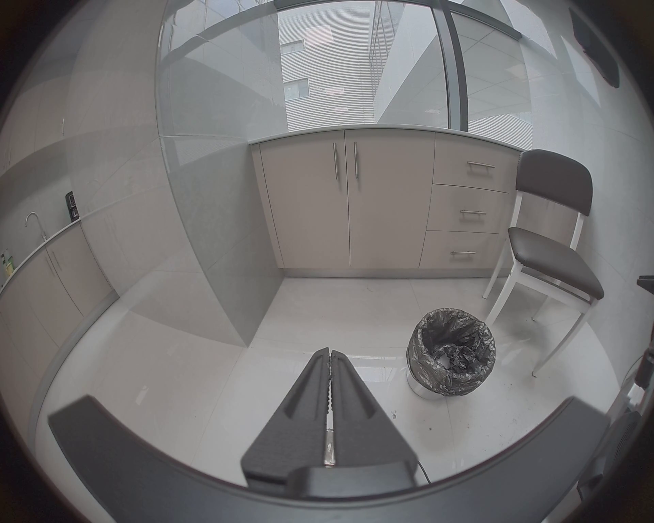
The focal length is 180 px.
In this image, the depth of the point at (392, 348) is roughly 64 cm.
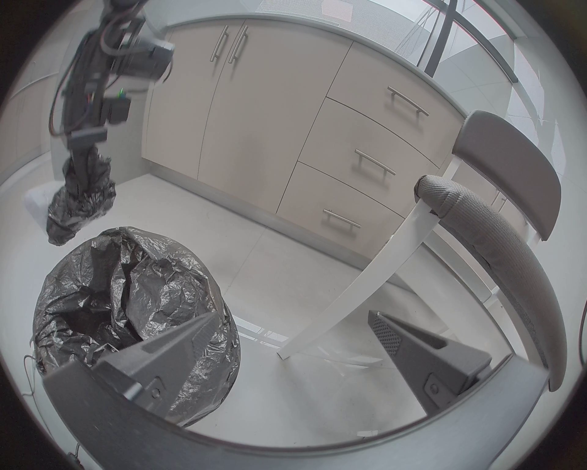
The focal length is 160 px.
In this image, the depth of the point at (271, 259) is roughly 58 cm.
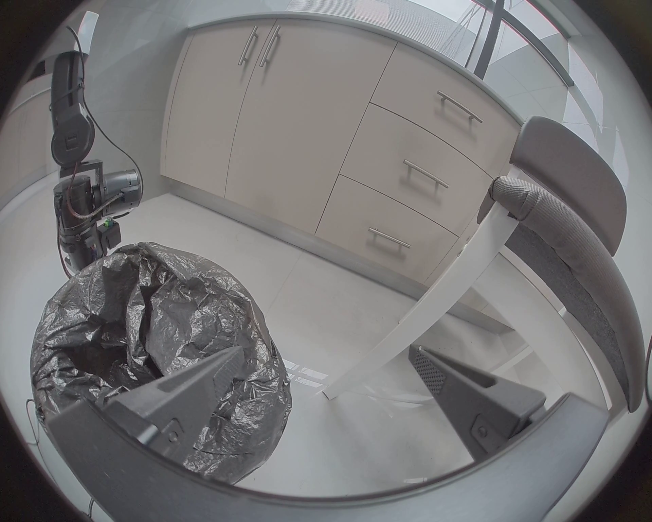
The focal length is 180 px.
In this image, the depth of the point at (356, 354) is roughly 42 cm.
